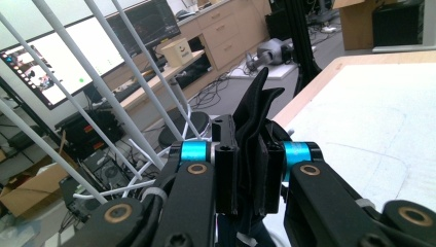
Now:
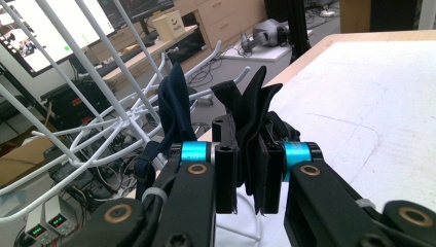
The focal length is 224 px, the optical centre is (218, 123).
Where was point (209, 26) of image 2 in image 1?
[214, 48]
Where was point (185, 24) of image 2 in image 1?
[192, 49]
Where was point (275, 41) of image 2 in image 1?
[279, 59]
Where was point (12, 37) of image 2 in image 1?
[32, 74]
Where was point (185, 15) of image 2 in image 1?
[191, 40]
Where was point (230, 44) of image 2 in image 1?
[236, 64]
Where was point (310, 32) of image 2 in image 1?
[314, 48]
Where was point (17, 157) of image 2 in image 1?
[33, 187]
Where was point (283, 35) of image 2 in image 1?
[287, 53]
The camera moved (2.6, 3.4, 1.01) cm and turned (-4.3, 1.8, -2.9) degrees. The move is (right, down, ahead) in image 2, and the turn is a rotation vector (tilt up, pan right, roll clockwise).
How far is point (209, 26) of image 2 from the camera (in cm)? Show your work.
Match in image 1: (214, 48)
Lens distortion: small
With the camera's turn undone = (214, 48) rotated by (4.3, -1.8, 2.9) degrees = (211, 28)
Disparity in x = 211 - 209 = 2 px, too small to triangulate
Estimated depth ≈ 285.8 cm
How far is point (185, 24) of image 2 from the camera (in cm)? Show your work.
Match in image 1: (192, 49)
Lens distortion: small
With the camera's turn undone = (192, 49) rotated by (4.3, -1.8, 2.9) degrees = (188, 28)
Disparity in y = 28 - 24 = 4 px, too small to triangulate
Estimated depth ≈ 266.7 cm
